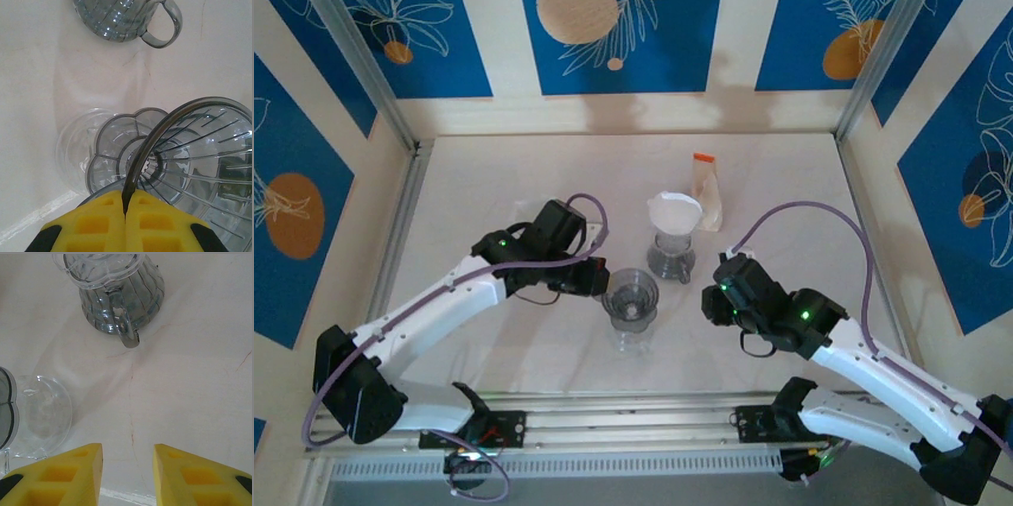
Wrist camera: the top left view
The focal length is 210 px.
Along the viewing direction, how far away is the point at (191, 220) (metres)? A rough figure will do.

Approximately 0.07 m

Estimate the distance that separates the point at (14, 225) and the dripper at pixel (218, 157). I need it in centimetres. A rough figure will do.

Approximately 22 cm

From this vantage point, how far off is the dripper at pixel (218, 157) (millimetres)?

Approximately 151 mm

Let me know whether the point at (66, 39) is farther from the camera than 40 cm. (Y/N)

N

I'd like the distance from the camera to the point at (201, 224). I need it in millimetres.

Approximately 63 mm

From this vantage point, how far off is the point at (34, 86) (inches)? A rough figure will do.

Approximately 9 in

